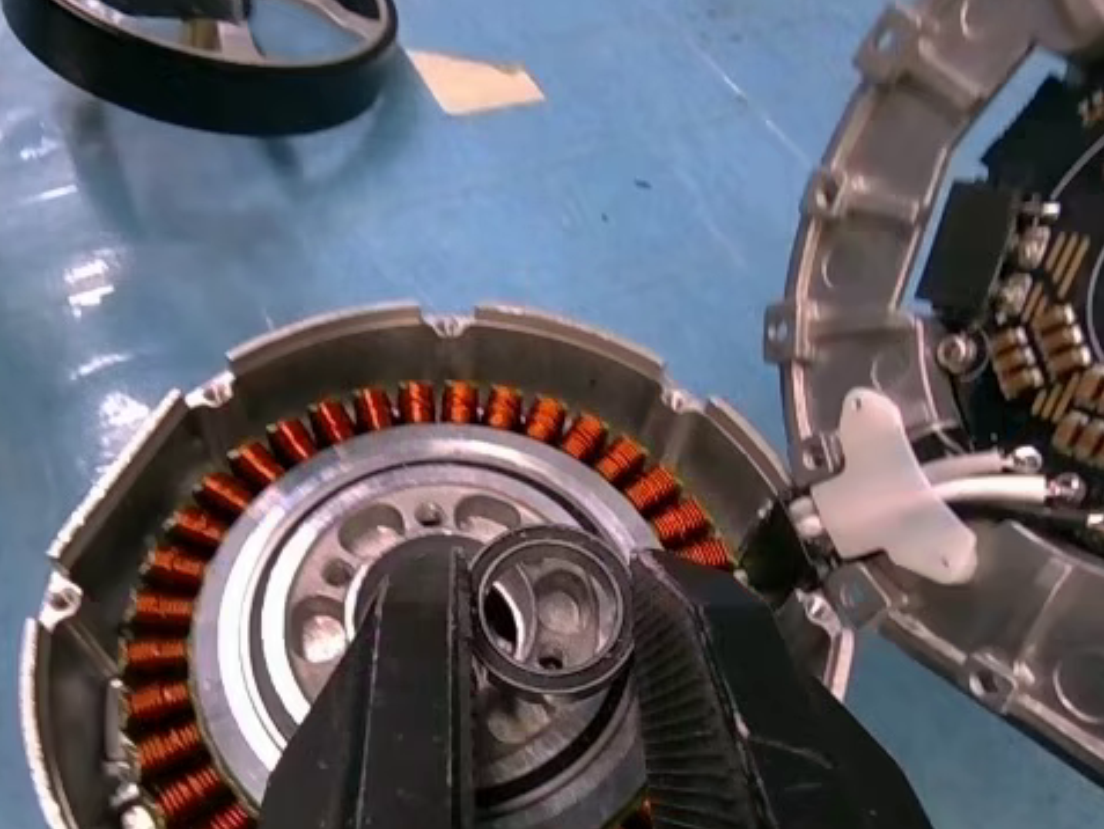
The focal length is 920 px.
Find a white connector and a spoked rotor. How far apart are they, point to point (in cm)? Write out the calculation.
White connector: at (880, 505), depth ~ 10.7 cm
Spoked rotor: at (209, 96), depth ~ 17.8 cm
Difference in the image plane ~ 12.6 cm
Depth difference = 17.8 - 10.7 = 7.1 cm
Total distance = sqrt(difference in the image plane**2 + depth difference**2) = sqrt(12.6**2 + 7.1**2) = 14.5 cm
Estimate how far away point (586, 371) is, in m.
0.131
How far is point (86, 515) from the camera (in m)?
0.115
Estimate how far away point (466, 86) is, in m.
0.219
